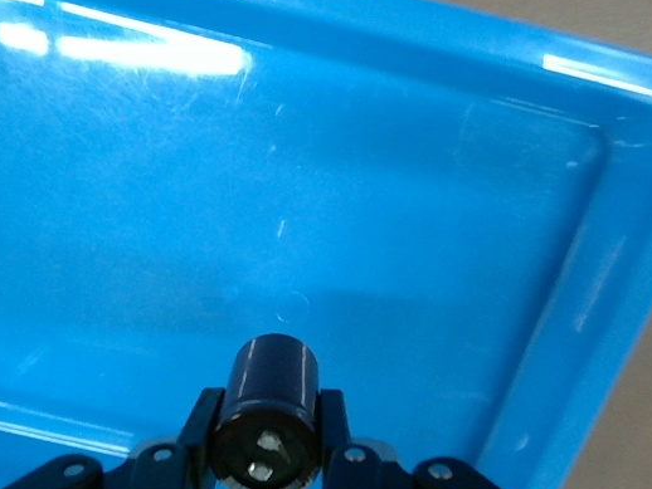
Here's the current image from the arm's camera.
Judging by eye, the blue tray at pixel 84,195 is 20.8 cm from the camera.
Measured from the camera, the closer of the spot at pixel 385,78 and the spot at pixel 11,357 is the spot at pixel 385,78.
Compared with the spot at pixel 389,451, the spot at pixel 486,175 is farther from the lens by 5.1 cm.
